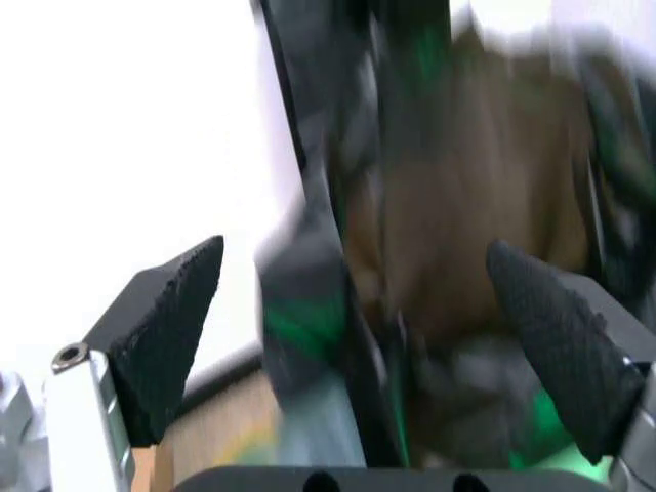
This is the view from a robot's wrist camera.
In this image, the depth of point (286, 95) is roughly 19.7 in.
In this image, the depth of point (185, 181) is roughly 20.4 in.
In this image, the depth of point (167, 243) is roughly 21.0 in.
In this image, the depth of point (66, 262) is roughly 19.3 in.
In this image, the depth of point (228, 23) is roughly 18.8 in.
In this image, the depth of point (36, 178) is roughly 17.7 in.
